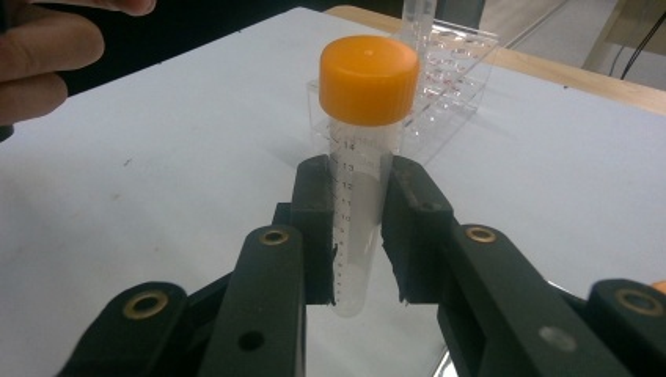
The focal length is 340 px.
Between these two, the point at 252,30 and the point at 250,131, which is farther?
the point at 252,30

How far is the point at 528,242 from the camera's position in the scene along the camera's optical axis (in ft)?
0.752

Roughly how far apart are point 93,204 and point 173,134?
0.307 feet

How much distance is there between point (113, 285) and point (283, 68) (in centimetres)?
29.1

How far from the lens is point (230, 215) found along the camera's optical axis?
0.822 ft

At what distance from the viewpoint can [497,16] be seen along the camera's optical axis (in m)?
2.329

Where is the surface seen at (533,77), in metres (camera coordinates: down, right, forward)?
(-0.124, 0.224, 0.379)

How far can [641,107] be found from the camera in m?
0.370

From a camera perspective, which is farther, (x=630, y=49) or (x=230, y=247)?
(x=630, y=49)

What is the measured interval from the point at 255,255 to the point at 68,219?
0.855 ft

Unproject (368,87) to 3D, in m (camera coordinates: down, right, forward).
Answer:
(-0.019, 0.007, 0.065)

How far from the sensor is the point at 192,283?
0.213 metres

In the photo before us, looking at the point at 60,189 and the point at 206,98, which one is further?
the point at 206,98

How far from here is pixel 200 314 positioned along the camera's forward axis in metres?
0.062

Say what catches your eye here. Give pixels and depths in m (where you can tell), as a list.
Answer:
- clear rack (446, 71)
- orange cap (369, 80): 0.064 m

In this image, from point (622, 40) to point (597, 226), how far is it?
1.387 metres

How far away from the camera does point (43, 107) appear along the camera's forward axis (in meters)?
0.131

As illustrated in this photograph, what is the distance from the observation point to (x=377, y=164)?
79 millimetres
